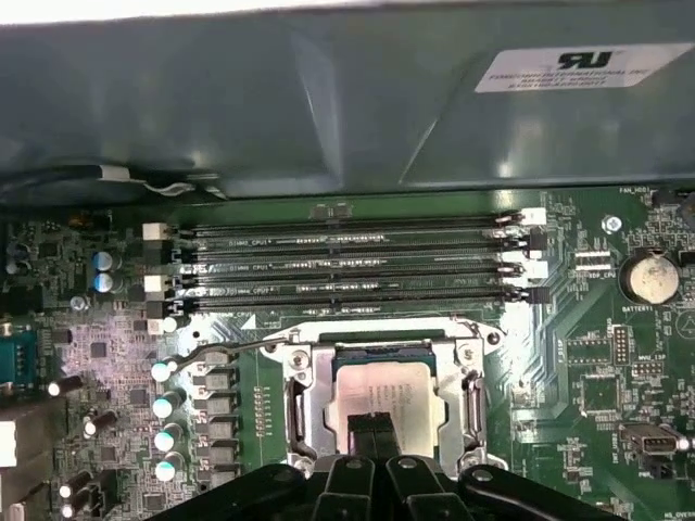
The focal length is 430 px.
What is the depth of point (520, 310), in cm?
18.2
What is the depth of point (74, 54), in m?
0.07
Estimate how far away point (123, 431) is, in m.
0.18
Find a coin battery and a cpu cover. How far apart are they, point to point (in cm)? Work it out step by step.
Coin battery: pixel (649, 278), depth ≈ 17.5 cm
Cpu cover: pixel (304, 401), depth ≈ 17.7 cm
Offset across the image ≈ 15.1 cm
Depth offset = 17.7 − 17.5 = 0.2 cm
Total distance = √(offset across the image² + depth offset²) = √(15.1² + 0.2²) = 15.1 cm
